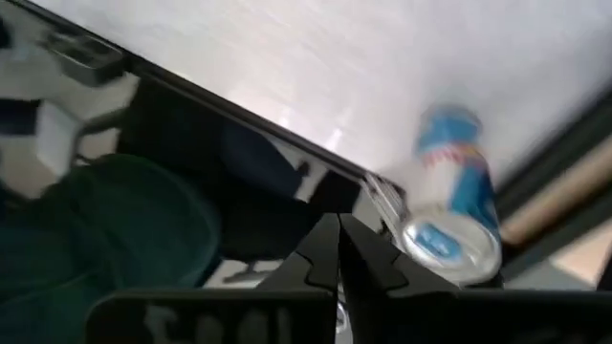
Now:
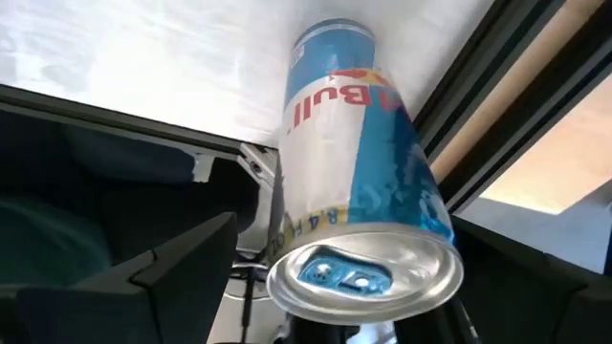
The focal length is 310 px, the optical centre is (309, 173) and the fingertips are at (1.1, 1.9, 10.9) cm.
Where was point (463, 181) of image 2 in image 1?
[534, 241]
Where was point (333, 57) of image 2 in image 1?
[448, 134]
